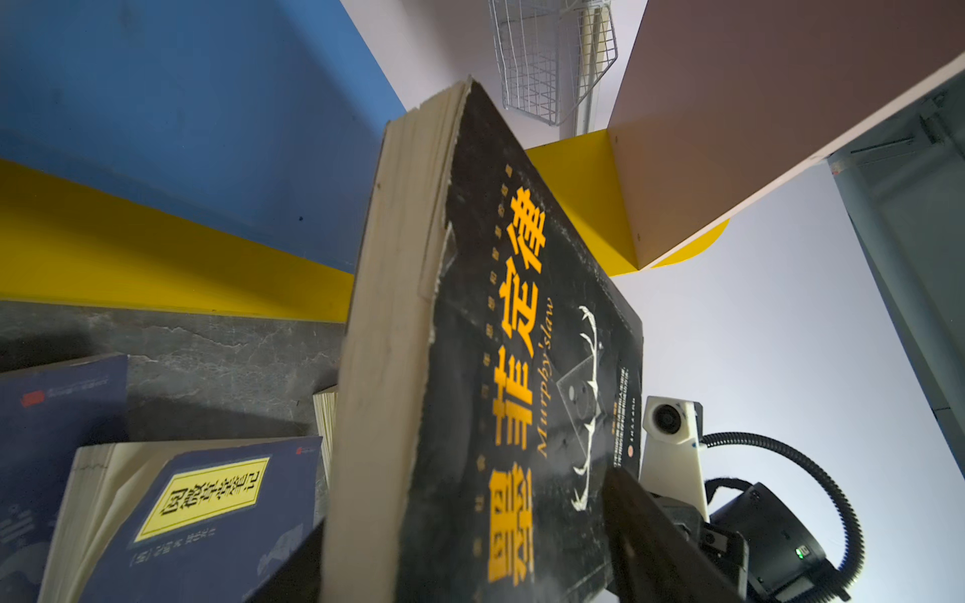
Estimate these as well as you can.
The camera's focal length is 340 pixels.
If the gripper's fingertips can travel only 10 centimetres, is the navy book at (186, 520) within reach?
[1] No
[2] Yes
1
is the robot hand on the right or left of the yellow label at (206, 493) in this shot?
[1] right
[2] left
1
